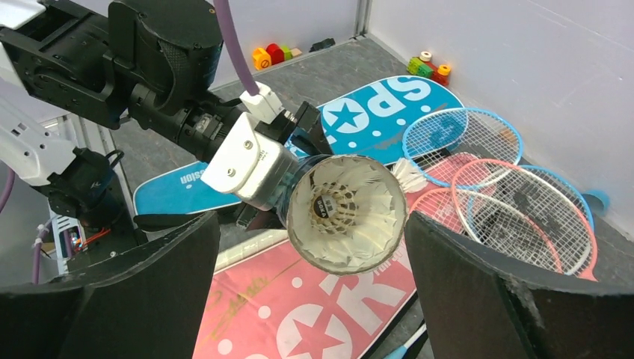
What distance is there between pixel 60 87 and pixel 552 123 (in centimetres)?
74.8

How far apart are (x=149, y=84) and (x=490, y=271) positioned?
25.2 centimetres

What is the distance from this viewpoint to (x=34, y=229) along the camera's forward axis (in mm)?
541

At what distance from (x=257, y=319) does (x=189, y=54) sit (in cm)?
36.8

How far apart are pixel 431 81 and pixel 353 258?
0.678m

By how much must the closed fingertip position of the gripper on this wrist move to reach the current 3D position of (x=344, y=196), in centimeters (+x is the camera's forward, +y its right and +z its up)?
(5.3, 2.0, 0.7)

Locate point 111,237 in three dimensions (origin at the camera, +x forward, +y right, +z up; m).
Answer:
(0.521, -0.331, -0.092)

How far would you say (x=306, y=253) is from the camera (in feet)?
0.584

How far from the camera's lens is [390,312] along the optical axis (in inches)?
18.20

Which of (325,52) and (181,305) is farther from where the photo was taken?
(325,52)

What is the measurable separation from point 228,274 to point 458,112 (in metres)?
0.561

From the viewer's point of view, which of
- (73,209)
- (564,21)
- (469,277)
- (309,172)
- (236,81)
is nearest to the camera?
(469,277)

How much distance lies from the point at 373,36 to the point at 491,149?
51.0 centimetres

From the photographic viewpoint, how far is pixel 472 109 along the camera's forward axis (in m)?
0.690

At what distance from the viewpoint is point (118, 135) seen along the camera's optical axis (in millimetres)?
672

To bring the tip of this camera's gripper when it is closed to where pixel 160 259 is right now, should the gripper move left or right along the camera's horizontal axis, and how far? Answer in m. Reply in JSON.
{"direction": "left", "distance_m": 0.043}

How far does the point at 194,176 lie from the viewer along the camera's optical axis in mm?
602

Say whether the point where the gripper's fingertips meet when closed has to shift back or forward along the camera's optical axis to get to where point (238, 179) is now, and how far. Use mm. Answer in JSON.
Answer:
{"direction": "forward", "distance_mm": 44}

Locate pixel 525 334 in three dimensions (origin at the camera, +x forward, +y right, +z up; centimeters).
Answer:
(6.5, 4.3, -3.1)

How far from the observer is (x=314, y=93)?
2.489 feet

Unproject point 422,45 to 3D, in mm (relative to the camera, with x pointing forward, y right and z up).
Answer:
(809, 268, 341)

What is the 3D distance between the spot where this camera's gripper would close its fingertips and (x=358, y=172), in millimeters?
50

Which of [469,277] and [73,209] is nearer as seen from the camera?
[469,277]

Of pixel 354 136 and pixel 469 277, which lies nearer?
pixel 469 277

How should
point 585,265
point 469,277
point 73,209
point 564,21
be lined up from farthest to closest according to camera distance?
point 564,21 > point 585,265 > point 73,209 > point 469,277

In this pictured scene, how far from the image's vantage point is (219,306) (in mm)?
458

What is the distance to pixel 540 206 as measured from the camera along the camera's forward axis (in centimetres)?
54.6
